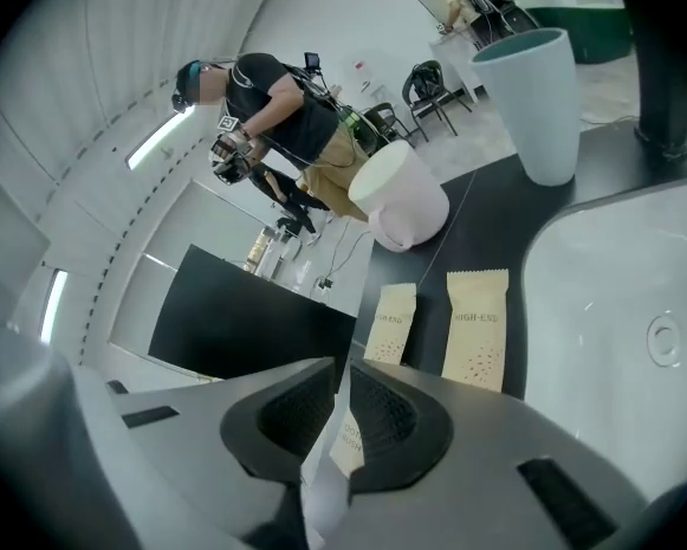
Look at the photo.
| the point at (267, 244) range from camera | 365 cm |
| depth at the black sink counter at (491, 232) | 14 cm |
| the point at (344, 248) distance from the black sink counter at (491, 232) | 188 cm |
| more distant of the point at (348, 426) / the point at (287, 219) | the point at (287, 219) |
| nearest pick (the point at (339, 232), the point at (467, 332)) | the point at (467, 332) |
